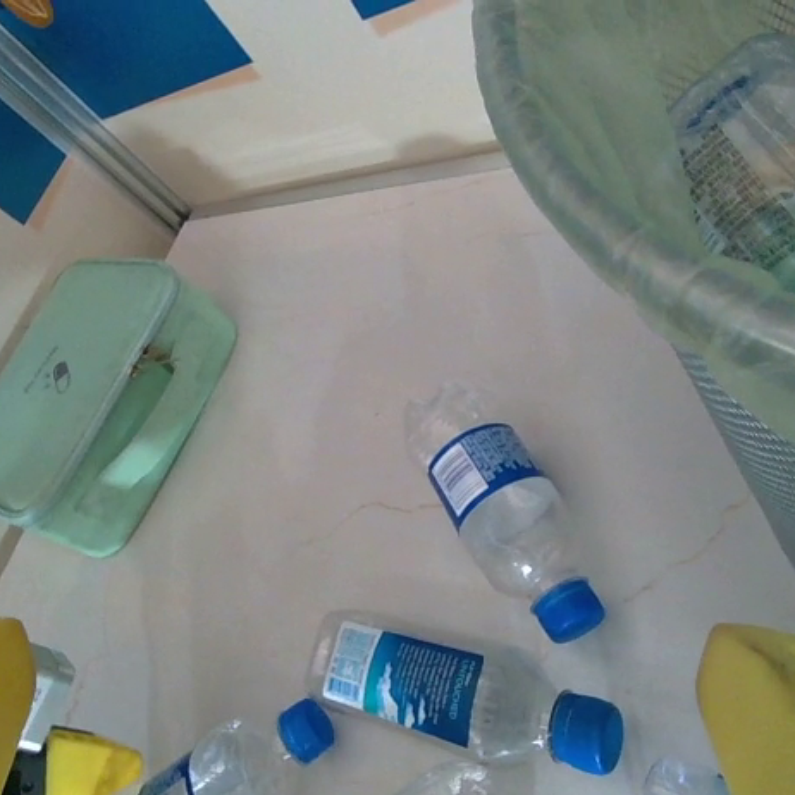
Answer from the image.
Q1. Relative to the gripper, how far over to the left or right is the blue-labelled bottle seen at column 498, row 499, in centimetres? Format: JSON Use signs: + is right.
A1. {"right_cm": 6.8}

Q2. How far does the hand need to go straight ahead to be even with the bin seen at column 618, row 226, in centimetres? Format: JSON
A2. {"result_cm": 3.0}

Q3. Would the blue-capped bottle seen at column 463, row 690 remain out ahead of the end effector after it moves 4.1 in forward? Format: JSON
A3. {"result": true}

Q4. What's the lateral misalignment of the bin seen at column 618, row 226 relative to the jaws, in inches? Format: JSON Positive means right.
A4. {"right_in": 1.4}

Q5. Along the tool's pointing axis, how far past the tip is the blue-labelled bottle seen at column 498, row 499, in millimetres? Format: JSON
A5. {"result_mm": 218}

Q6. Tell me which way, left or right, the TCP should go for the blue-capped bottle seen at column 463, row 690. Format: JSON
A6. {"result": "right"}

